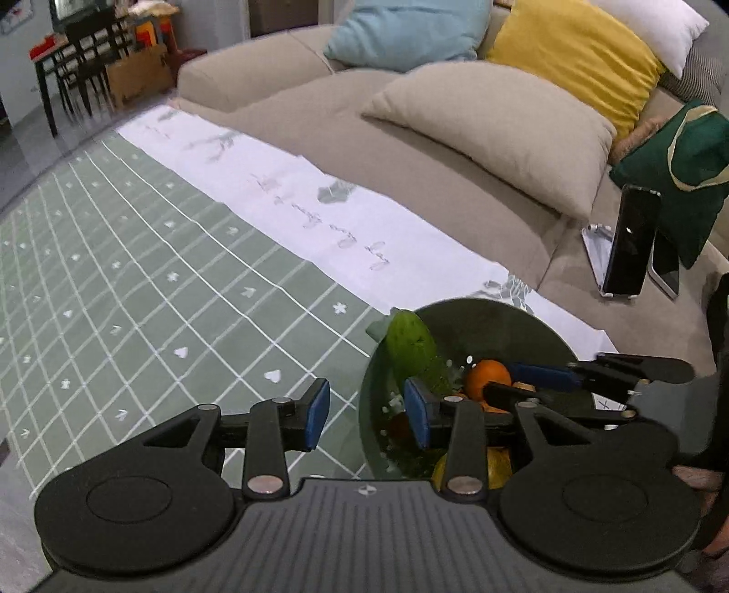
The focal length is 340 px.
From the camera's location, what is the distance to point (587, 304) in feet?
1.289

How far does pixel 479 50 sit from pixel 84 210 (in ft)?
3.323

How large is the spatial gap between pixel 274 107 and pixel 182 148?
0.718ft

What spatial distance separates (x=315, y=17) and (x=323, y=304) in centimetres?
358.9

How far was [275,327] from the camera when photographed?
341mm

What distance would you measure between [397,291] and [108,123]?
8.080 ft

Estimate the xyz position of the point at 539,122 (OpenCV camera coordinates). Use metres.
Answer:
(0.299, -0.315, 0.471)

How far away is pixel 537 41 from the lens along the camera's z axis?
571 mm

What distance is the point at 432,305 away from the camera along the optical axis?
27.0cm

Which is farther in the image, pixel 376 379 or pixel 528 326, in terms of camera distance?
pixel 528 326

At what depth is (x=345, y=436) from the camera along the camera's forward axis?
285mm

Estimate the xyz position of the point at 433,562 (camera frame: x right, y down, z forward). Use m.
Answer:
(0.010, 0.038, 0.039)

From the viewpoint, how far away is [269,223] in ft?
1.395

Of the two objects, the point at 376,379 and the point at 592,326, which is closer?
the point at 376,379

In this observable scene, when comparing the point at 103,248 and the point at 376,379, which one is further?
the point at 103,248

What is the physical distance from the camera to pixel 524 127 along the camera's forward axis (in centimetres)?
46.1

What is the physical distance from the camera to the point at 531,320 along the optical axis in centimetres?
27.2

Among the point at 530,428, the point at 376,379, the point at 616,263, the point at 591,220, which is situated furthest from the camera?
the point at 591,220

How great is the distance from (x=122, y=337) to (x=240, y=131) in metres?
0.456

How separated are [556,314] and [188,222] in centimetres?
50.4

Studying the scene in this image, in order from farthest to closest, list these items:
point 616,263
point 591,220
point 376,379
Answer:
point 591,220
point 616,263
point 376,379

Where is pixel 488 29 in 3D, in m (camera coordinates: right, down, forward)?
(0.343, -0.775, 0.679)

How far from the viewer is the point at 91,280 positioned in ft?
1.169
